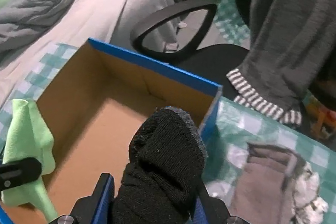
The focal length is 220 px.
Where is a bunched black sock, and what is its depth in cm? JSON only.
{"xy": [160, 173], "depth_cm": 10.1}
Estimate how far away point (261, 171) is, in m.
0.25
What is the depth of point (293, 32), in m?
0.42
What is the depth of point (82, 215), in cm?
8.0
